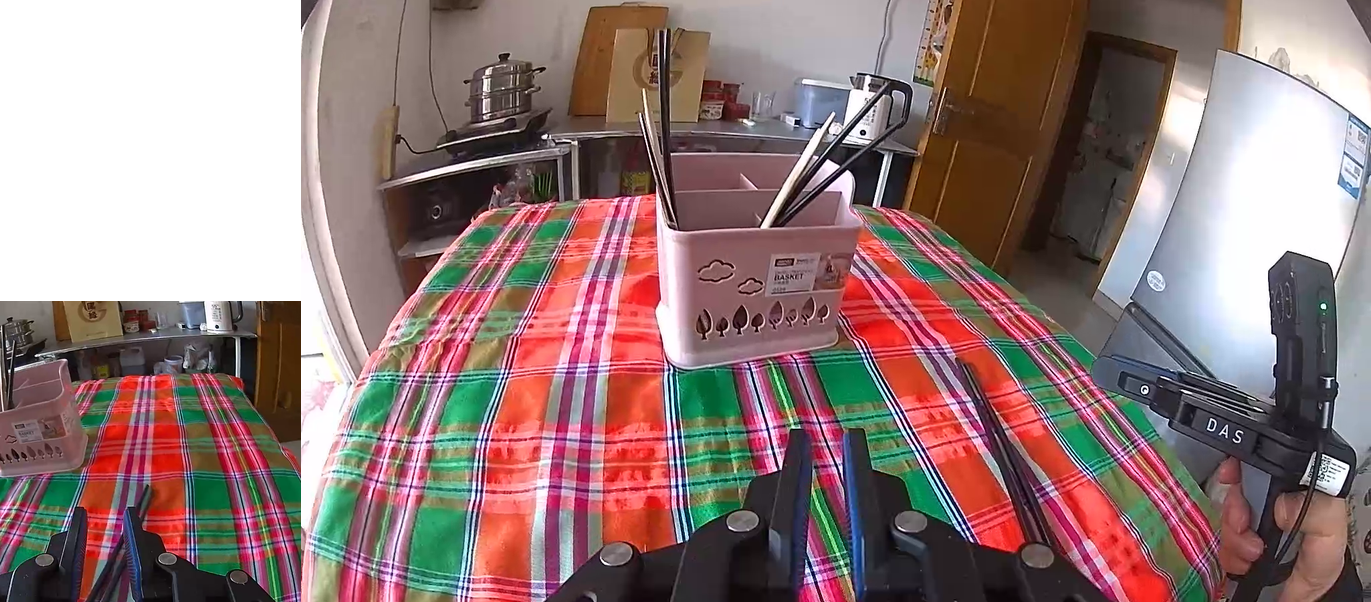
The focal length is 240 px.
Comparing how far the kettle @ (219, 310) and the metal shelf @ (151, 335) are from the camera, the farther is the metal shelf.
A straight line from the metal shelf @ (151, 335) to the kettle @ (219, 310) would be 40.0 cm long.
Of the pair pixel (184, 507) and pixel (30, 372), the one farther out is pixel (30, 372).
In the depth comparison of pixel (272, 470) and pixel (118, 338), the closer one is pixel (272, 470).
